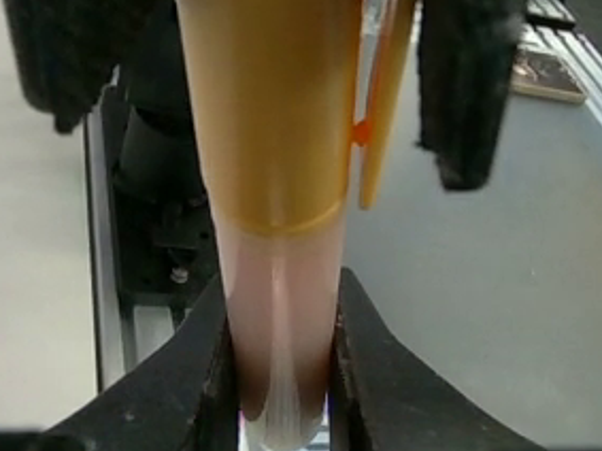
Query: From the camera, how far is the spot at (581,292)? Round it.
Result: 63 centimetres
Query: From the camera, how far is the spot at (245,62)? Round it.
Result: 7 centimetres
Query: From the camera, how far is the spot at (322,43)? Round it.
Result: 7 centimetres
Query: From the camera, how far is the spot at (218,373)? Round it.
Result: 10 centimetres
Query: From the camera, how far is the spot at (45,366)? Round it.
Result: 43 centimetres
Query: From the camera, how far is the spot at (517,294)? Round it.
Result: 60 centimetres
